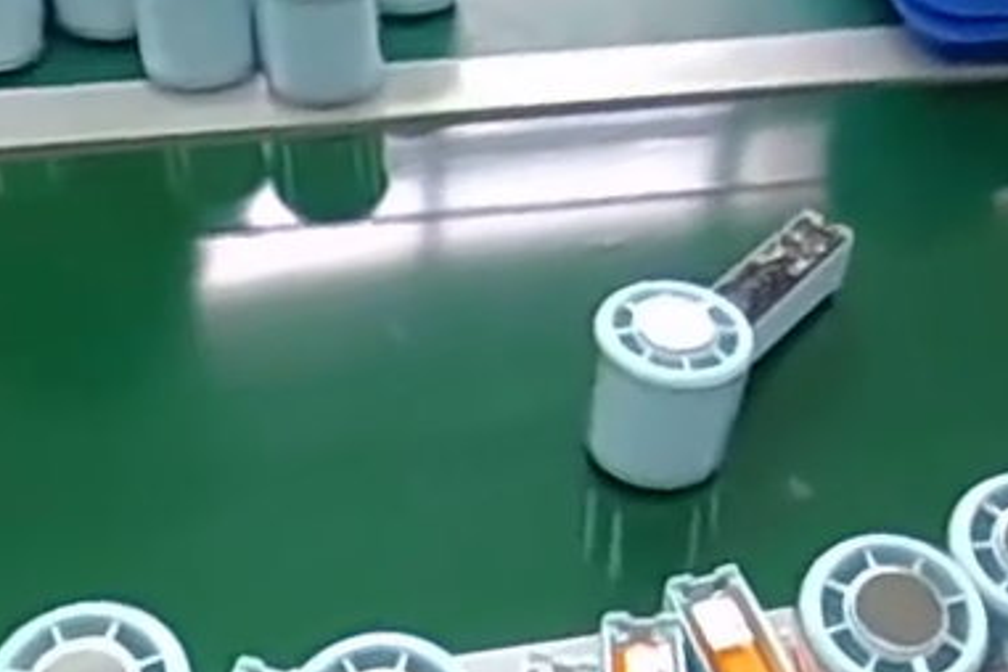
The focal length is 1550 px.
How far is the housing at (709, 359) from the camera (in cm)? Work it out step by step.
Edge pixels: (805, 209), (619, 483)
Actual span ≈ 13.0 cm
Apparent span = √((805 − 619)² + (483 − 209)²) = 331 px
Depth = focal length × actual span / apparent span = 1550 × 13.0 / 331 = 60.9 cm
